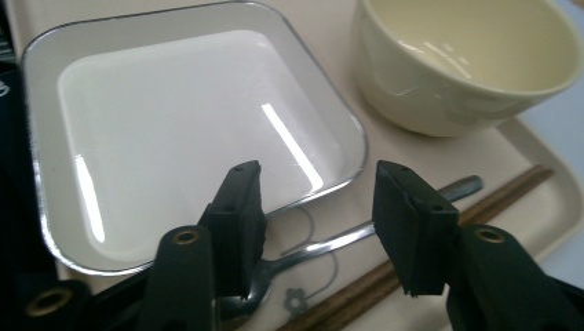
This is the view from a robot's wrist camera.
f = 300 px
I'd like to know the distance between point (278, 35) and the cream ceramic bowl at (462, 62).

roughly 13.6 cm

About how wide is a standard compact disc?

A standard compact disc is about 12 centimetres across.

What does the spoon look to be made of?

The spoon looks to be made of shiny metal.

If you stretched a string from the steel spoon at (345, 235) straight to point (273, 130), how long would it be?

roughly 7.3 cm

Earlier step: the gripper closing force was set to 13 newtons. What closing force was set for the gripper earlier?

13 newtons

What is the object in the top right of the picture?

A cream bowl

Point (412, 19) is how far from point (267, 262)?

roughly 19.5 cm

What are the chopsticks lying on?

A beige tray

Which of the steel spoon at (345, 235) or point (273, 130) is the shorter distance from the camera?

the steel spoon at (345, 235)

